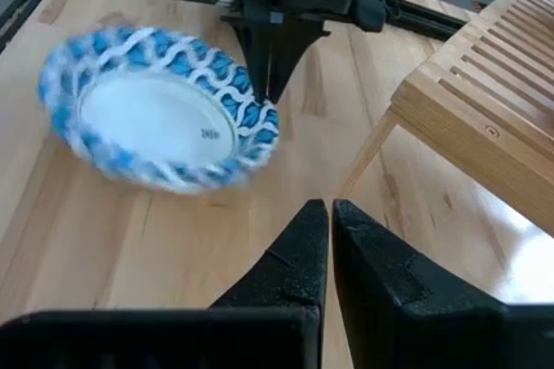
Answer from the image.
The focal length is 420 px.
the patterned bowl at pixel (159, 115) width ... 181 mm
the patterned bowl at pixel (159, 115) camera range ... 362 mm
